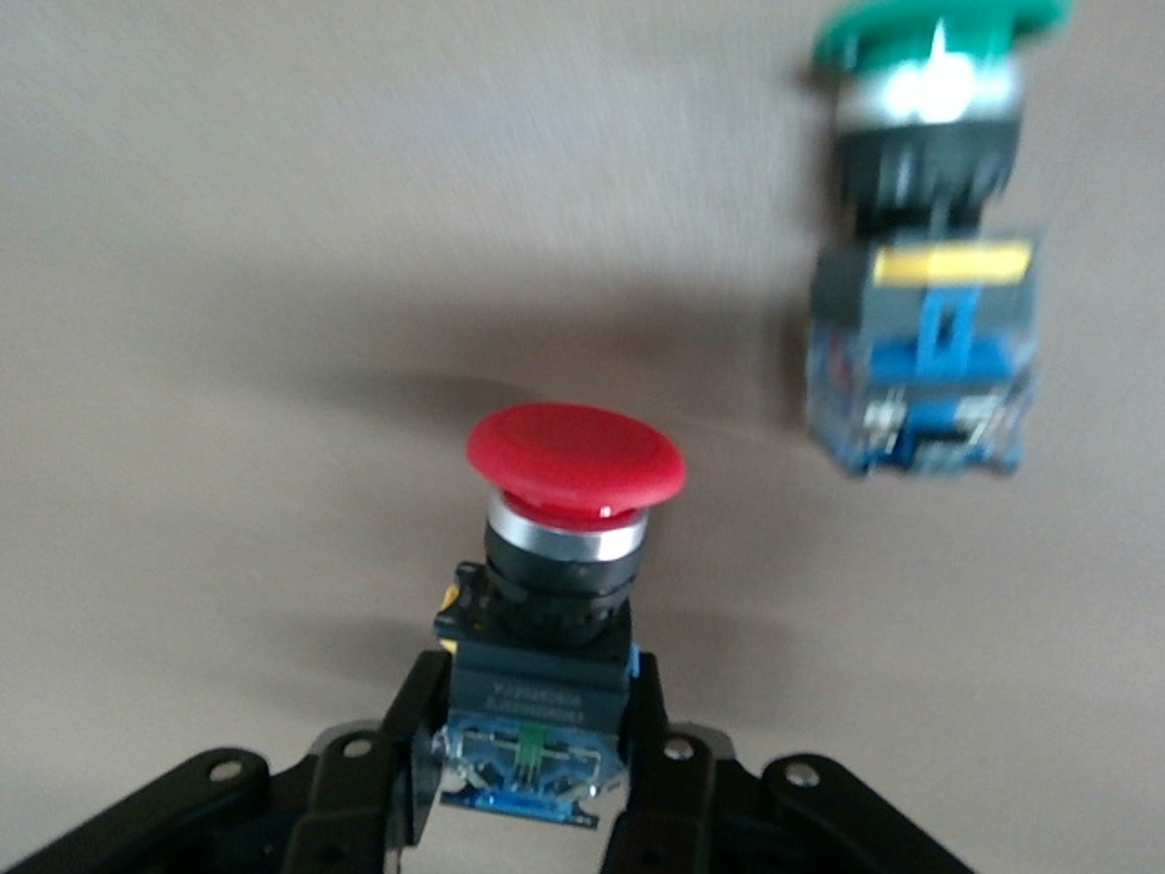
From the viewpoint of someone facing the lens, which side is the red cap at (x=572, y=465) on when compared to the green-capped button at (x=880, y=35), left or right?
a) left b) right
b
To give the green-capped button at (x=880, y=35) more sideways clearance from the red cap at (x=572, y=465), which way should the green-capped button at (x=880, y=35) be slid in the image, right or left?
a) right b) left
a
